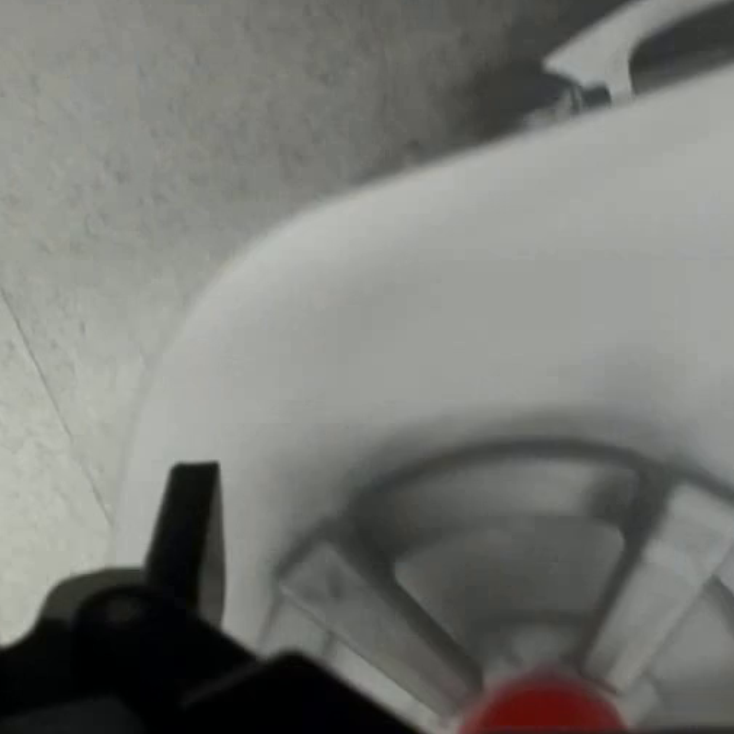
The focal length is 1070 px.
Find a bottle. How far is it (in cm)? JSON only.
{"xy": [542, 708], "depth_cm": 21.8}
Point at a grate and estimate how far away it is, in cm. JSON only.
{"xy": [507, 483], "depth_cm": 22.4}
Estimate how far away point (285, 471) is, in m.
0.240
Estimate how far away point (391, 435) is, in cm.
23.4
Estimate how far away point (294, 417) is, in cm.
23.6
